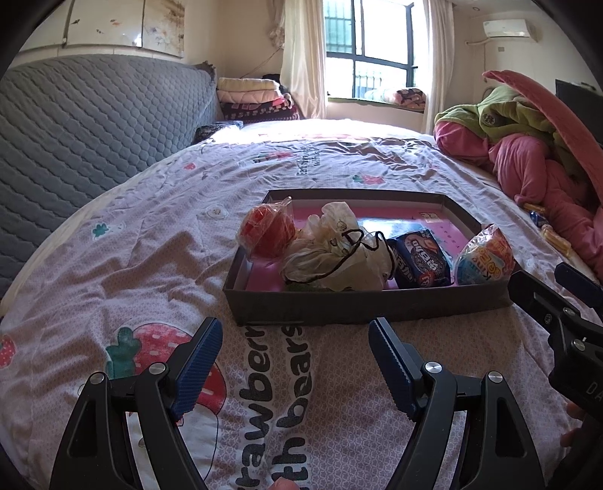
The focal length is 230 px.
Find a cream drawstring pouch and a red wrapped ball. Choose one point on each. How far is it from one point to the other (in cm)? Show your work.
Cream drawstring pouch: at (339, 256), depth ≈ 16.6 cm
Red wrapped ball: at (270, 232), depth ≈ 18.1 cm
Gap across the image ≈ 5.5 cm
Depth gap = 18.1 − 16.6 = 1.5 cm
Total distance = √(gap across the image² + depth gap²) = √(5.5² + 1.5²) = 5.7 cm
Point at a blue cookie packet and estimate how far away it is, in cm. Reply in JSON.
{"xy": [420, 260], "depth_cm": 18.1}
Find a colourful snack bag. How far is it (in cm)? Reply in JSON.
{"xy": [484, 256], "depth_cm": 15.9}
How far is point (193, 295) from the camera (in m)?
0.213
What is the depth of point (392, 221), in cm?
31.2
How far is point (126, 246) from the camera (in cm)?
27.1
